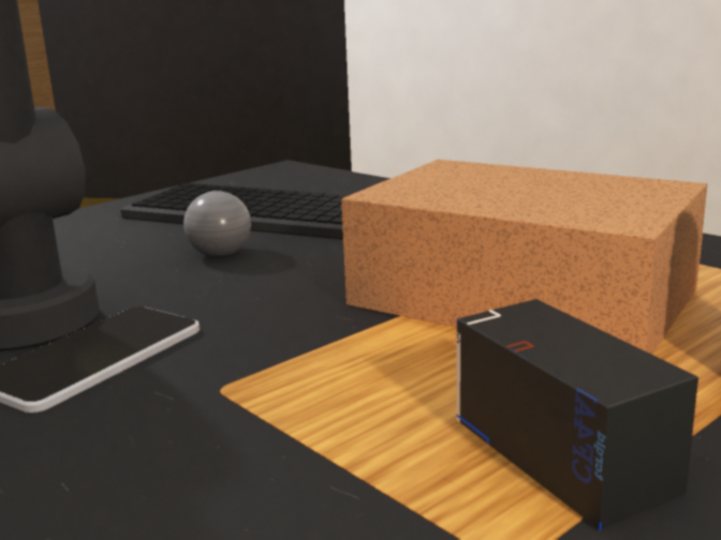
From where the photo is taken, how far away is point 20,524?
43.1 cm

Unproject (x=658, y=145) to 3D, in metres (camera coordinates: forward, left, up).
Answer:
(1.023, -0.371, 0.156)

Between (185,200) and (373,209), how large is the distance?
0.413m

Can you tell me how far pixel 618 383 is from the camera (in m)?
0.403

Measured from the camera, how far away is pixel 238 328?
66.5cm

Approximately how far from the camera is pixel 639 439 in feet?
1.310

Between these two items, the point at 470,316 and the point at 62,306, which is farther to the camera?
the point at 62,306

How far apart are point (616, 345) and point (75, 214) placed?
0.766 metres

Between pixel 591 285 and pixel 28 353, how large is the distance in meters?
0.414

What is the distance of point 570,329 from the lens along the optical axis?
1.529 feet

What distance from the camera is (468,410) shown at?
1.627 feet

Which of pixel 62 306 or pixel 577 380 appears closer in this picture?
pixel 577 380

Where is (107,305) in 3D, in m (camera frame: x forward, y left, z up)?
(0.724, 0.221, -0.031)

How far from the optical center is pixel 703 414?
507mm

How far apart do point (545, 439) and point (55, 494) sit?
0.881 ft

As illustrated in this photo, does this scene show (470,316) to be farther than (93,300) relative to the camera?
No

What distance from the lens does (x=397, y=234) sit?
651 millimetres
